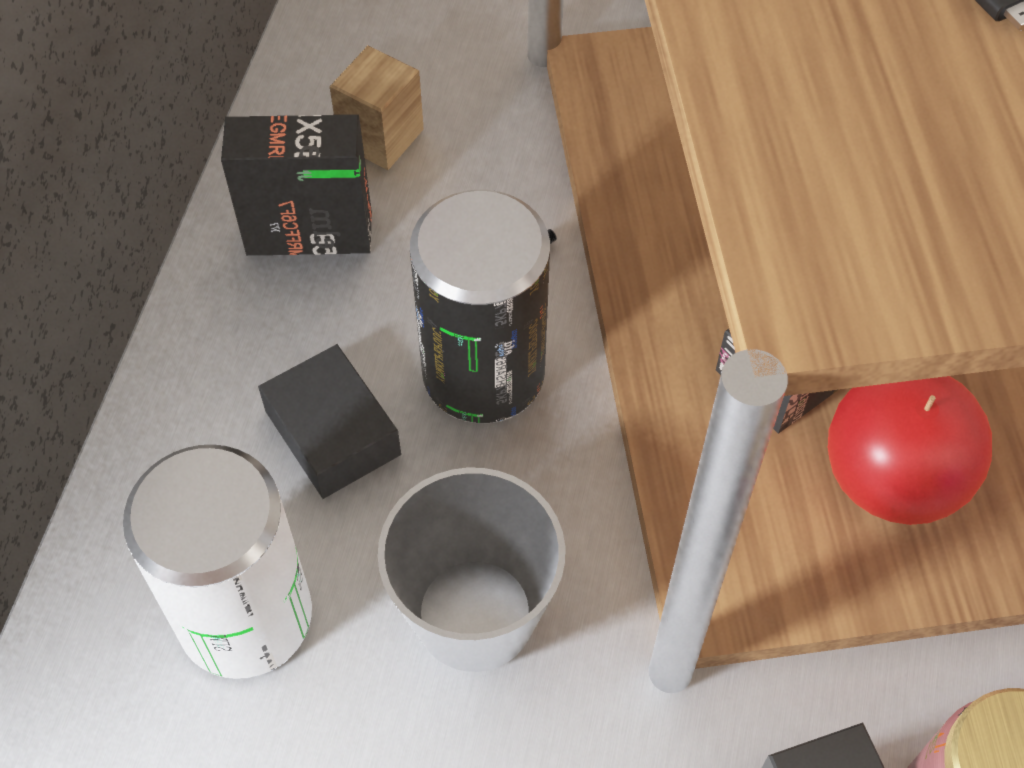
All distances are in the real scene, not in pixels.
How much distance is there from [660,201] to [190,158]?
450 mm

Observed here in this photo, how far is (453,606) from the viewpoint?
0.711m

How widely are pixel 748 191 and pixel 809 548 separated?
271 millimetres

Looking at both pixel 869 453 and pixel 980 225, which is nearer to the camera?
pixel 980 225

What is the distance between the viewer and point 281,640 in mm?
675

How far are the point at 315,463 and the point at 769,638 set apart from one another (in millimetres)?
238

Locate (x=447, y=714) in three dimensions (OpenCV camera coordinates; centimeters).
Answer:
(-3.1, 15.7, 68.8)

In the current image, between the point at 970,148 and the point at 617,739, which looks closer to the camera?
the point at 970,148

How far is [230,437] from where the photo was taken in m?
0.764

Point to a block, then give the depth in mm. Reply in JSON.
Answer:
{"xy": [381, 103], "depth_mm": 811}

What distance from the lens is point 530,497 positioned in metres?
0.664

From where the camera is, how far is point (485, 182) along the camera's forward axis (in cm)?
85.0

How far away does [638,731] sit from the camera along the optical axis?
684mm

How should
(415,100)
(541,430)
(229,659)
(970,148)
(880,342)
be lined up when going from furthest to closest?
(415,100) → (541,430) → (229,659) → (970,148) → (880,342)

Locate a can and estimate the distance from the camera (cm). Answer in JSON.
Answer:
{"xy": [481, 304], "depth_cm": 66.6}

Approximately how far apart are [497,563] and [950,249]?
311 millimetres

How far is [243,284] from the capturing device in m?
0.813

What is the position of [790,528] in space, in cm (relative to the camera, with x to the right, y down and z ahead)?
(13.9, 7.2, 72.1)

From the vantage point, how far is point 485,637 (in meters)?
0.627
